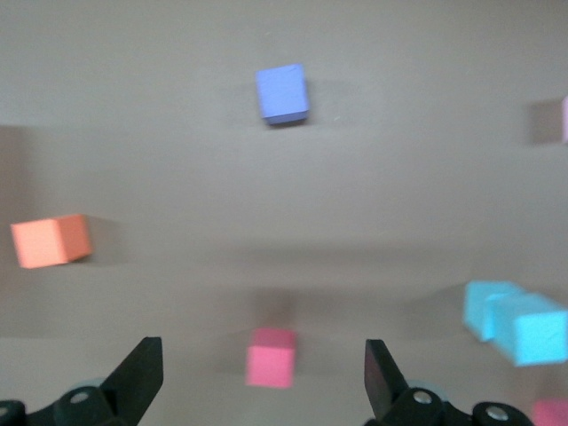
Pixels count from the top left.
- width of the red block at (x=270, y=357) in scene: 67mm.
